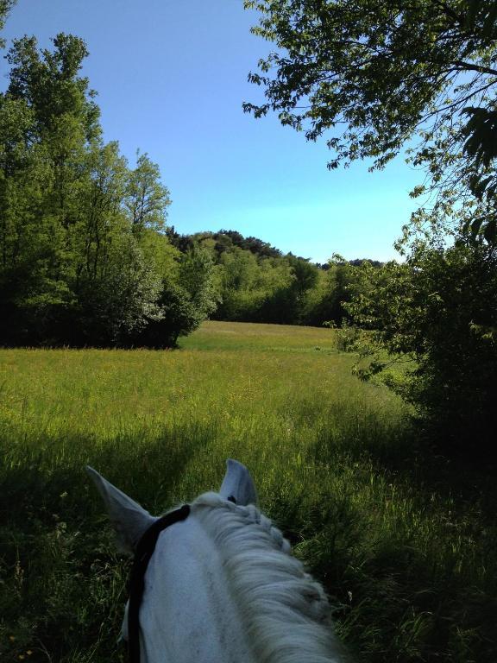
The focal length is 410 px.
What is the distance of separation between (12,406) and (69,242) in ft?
64.7

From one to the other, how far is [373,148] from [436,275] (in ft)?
8.82

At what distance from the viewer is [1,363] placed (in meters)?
11.2

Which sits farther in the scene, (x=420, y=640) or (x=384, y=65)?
(x=384, y=65)

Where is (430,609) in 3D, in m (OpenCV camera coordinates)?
(1.15, 1.76, 2.61)

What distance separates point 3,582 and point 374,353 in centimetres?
643

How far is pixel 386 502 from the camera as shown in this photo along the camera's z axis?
3912 millimetres

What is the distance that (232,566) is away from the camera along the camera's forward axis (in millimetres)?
846

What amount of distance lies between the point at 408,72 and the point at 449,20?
32.3 inches

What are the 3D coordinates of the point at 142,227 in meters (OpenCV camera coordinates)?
(-7.02, -6.90, 27.33)

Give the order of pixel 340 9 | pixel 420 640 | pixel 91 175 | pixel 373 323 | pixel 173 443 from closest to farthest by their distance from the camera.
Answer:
pixel 420 640, pixel 173 443, pixel 340 9, pixel 373 323, pixel 91 175

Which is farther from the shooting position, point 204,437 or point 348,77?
point 348,77

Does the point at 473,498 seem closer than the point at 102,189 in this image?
Yes

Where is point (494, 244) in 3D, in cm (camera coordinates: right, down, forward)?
(322, -113, 537)

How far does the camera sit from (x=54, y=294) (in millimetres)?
21656

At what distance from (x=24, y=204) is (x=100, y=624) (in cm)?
2333

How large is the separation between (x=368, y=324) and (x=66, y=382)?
6368 mm

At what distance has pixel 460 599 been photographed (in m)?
2.68

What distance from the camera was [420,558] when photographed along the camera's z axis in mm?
3037

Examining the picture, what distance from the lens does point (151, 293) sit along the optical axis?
24031 mm

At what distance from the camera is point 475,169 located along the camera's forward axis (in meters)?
3.17

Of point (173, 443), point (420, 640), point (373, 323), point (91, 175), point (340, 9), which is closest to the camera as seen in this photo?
point (420, 640)

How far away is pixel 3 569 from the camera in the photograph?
2.52 meters
